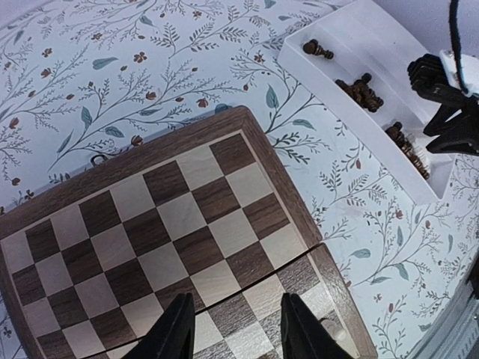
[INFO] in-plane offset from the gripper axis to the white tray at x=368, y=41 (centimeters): 20.1 right and 13.7 up
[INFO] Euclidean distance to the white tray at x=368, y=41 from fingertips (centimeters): 40.1
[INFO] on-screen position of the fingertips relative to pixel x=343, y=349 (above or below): above
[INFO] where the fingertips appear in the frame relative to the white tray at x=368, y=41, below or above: below
